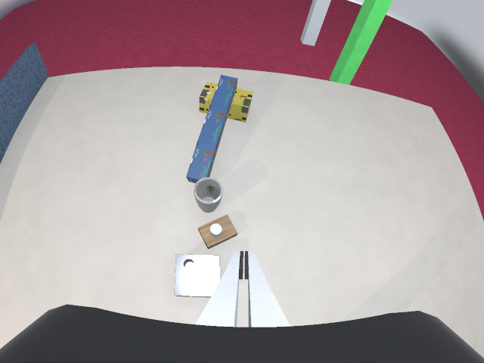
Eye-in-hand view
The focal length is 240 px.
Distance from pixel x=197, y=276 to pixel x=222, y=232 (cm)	9.9cm
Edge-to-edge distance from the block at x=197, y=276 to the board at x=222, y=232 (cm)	1.9cm
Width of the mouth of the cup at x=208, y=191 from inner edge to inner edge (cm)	4.4cm
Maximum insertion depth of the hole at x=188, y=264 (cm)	2.7cm
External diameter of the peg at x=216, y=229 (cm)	2.1cm
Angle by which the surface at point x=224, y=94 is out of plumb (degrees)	75°
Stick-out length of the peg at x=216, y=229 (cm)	1.8cm
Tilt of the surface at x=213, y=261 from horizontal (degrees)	0°
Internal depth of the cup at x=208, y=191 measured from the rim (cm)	5.8cm
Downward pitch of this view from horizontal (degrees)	60°
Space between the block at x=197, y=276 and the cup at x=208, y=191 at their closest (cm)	8.6cm
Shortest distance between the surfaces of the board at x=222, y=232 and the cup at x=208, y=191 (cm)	1.8cm
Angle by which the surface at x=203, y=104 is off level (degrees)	90°
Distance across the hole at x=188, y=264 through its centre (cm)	1.8cm
